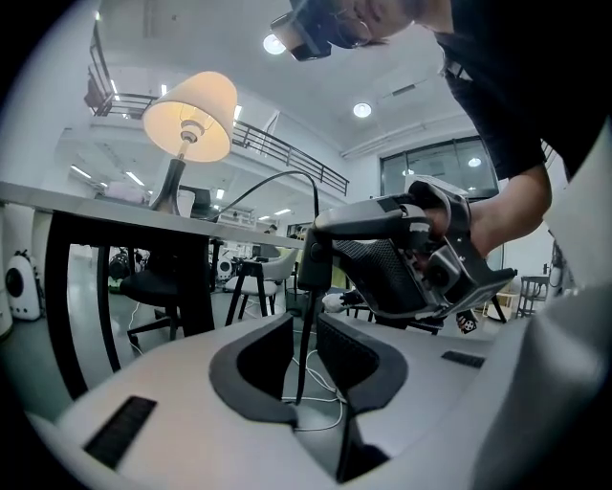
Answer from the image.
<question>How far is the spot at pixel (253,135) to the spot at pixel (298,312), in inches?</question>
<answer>157 in.</answer>
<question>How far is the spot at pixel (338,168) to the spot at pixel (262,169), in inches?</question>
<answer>115 in.</answer>
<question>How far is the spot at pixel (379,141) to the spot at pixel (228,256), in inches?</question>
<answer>216 in.</answer>
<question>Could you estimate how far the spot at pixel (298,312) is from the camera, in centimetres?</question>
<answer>155 cm.</answer>
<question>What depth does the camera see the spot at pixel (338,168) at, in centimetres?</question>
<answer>476 cm.</answer>
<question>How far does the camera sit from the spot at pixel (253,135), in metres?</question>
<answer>2.99 m.</answer>
